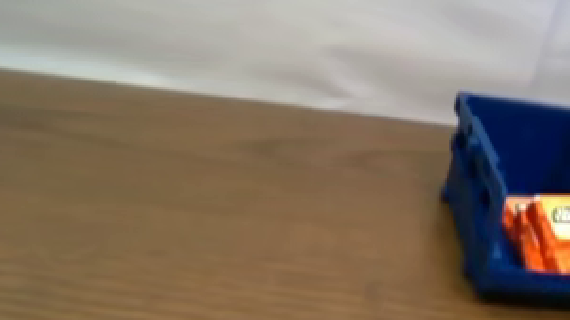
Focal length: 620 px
Input: Is the surface at 38,46 more in the foreground than the surface at 364,294?
Output: no
Input: How much is the distance from the surface at 406,241 to the surface at 137,288 in millimetres?
Output: 186
Input: Estimate the distance between the camera and the surface at 343,91. Use millimetres.
Output: 614
Input: Depth to the surface at 406,241, please. Use millimetres.
Output: 432
